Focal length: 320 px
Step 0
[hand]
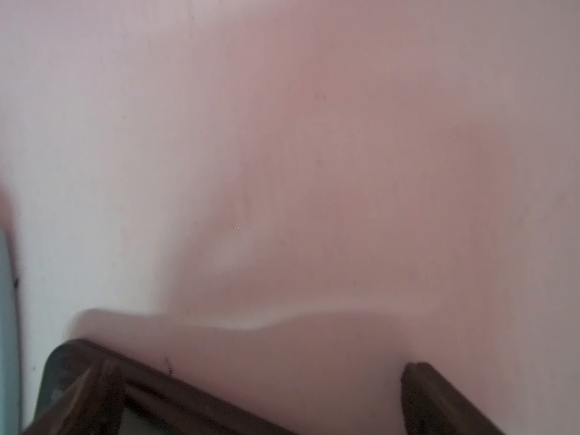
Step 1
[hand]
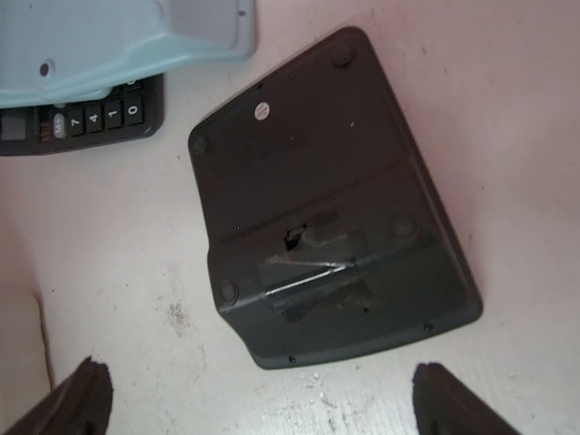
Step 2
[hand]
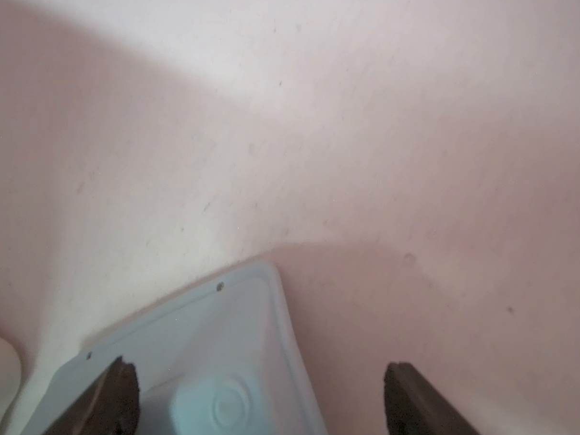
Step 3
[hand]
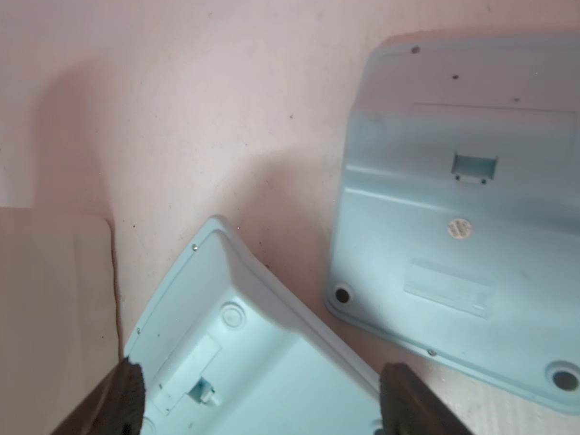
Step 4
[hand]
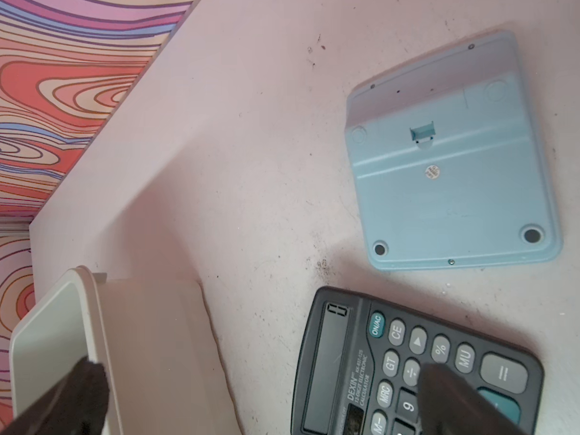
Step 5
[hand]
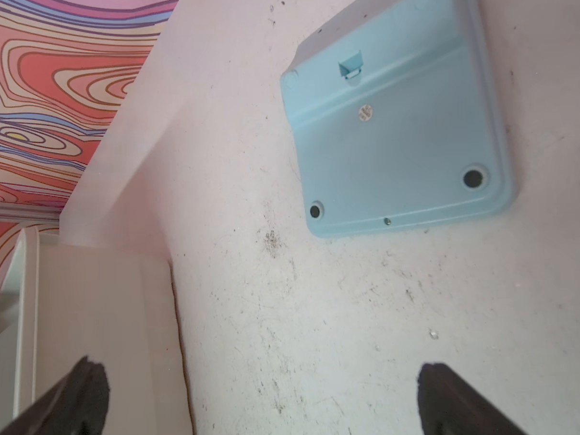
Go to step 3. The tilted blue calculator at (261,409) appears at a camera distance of 16.8 centimetres.
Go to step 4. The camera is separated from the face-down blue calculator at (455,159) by 22.6 centimetres.
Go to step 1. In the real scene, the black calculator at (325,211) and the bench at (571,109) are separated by 10.7 centimetres, point to point.
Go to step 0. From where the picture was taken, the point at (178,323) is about 11.7 centimetres away.
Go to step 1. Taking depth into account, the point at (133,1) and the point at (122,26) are 1.4 centimetres apart.
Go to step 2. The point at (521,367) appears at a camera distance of 11.9 centimetres.
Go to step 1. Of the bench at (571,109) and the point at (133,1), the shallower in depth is the bench at (571,109).
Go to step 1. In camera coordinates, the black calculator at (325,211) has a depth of 14.9 centimetres.
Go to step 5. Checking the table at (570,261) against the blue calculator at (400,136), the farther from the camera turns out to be the blue calculator.
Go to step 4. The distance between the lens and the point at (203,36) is 40.8 centimetres.
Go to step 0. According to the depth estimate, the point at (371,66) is 10.4 centimetres from the camera.
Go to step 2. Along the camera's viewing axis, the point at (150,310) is 15.0 centimetres out.
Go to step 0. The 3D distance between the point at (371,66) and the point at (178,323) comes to 10.6 centimetres.
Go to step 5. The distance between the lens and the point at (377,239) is 20.7 centimetres.
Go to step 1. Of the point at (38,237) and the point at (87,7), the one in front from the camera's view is the point at (87,7).
